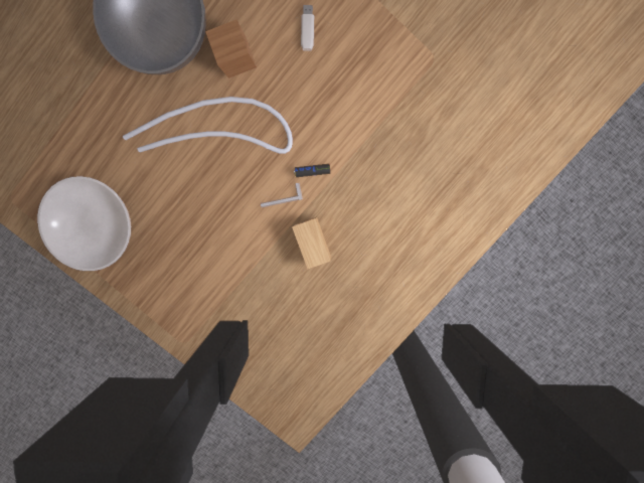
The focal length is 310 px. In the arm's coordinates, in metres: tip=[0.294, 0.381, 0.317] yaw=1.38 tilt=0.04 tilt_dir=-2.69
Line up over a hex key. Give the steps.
Hex key: pixel (285, 199)
Going straight down, the gripper lands at: (335, 241)
Gap right in the picture ≈ -0.073 m
Gap up in the picture ≈ 0.059 m
Picture right, in the arm's axes = (cos(yaw), sin(yaw)) = (cos(1.38), sin(1.38)) = (0.190, 0.982)
Picture up, in the arm's axes = (-sin(yaw), cos(yaw)) = (-0.982, 0.190)
Move = gap right * picture right + gap up * picture up = -0.073 * (0.190, 0.982) + 0.059 * (-0.982, 0.190) = (-0.072, -0.060) m
New position = tip + move = (0.294, 0.381) + (-0.072, -0.060) = (0.222, 0.321) m
Distance to move = sqrt((-0.072)^2 + (-0.060)^2) = 0.094 m
Lined up to begin with (within 0.02 m)? 0.094 >= 0.02, so no
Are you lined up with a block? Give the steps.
Block: pixel (312, 243)
Going straight down, the gripper lands at: (335, 241)
Gap right in the picture ≈ -0.032 m
Gap up in the picture ≈ 0.003 m
Picture right, in the arm's axes = (cos(yaw), sin(yaw)) = (cos(1.38), sin(1.38)) = (0.190, 0.982)
Picture up, in the arm's axes = (-sin(yaw), cos(yaw)) = (-0.982, 0.190)
Move = gap right * picture right + gap up * picture up = -0.032 * (0.190, 0.982) + 0.003 * (-0.982, 0.190) = (-0.009, -0.031) m
New position = tip + move = (0.294, 0.381) + (-0.009, -0.031) = (0.285, 0.350) m
Distance to move = sqrt((-0.009)^2 + (-0.031)^2) = 0.032 m
Lined up (within 0.02 m)? 0.032 >= 0.02, so no
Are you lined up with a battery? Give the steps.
Battery: pixel (312, 170)
Going straight down, the gripper lands at: (335, 241)
Gap right in the picture ≈ -0.033 m
Gap up in the picture ≈ 0.099 m
Picture right, in the arm's axes = (cos(yaw), sin(yaw)) = (cos(1.38), sin(1.38)) = (0.190, 0.982)
Picture up, in the arm's axes = (-sin(yaw), cos(yaw)) = (-0.982, 0.190)
Move = gap right * picture right + gap up * picture up = -0.033 * (0.190, 0.982) + 0.099 * (-0.982, 0.190) = (-0.103, -0.014) m
New position = tip + move = (0.294, 0.381) + (-0.103, -0.014) = (0.191, 0.367) m
Distance to move = sqrt((-0.103)^2 + (-0.014)^2) = 0.104 m
Lined up (within 0.02 m)? 0.104 >= 0.02, so no
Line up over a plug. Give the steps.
Plug: pixel (307, 28)
Going straight down, the gripper lands at: (335, 241)
Gap right in the picture ≈ -0.041 m
Gap up in the picture ≈ 0.283 m
Picture right, in the arm's axes = (cos(yaw), sin(yaw)) = (cos(1.38), sin(1.38)) = (0.190, 0.982)
Picture up, in the arm's axes = (-sin(yaw), cos(yaw)) = (-0.982, 0.190)
Move = gap right * picture right + gap up * picture up = -0.041 * (0.190, 0.982) + 0.283 * (-0.982, 0.190) = (-0.286, 0.014) m
New position = tip + move = (0.294, 0.381) + (-0.286, 0.014) = (0.008, 0.395) m
Distance to move = sqrt((-0.286)^2 + 0.014^2) = 0.286 m
Lined up to begin with (within 0.02 m)? 0.286 >= 0.02, so no
